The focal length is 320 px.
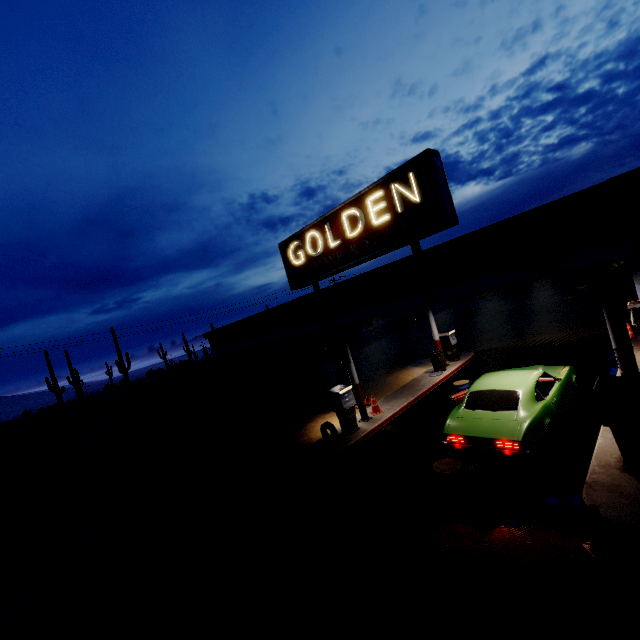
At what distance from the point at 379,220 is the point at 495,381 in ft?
16.4

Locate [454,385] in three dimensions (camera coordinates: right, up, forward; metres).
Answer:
(5.57, -2.71, 13.24)

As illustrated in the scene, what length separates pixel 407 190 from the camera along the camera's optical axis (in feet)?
22.3

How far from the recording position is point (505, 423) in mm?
6812

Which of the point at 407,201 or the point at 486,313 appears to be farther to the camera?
the point at 486,313

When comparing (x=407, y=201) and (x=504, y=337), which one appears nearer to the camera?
(x=407, y=201)

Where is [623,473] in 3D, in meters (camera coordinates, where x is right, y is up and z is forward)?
(5.31, -2.68, 5.59)

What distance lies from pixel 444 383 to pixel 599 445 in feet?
24.1

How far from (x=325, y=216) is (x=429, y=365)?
39.4ft

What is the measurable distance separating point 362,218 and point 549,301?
2469cm

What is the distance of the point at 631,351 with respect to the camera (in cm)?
617

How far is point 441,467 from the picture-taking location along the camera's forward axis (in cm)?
769

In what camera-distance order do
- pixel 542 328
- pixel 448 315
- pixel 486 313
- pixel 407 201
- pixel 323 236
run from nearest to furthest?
pixel 407 201
pixel 323 236
pixel 542 328
pixel 486 313
pixel 448 315

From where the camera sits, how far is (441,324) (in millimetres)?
28984

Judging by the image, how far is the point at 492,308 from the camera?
98.0 ft

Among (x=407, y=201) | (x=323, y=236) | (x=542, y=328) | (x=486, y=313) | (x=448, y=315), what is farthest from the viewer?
(x=448, y=315)

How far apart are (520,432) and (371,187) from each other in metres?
6.09

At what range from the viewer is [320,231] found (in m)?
8.85

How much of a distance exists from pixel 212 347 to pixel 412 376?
10245mm

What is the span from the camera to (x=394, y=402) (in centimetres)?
1264

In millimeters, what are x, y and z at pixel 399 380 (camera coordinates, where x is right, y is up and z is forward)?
(4037, -3072, 16250)

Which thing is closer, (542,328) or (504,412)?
(504,412)

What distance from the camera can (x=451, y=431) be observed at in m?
7.40
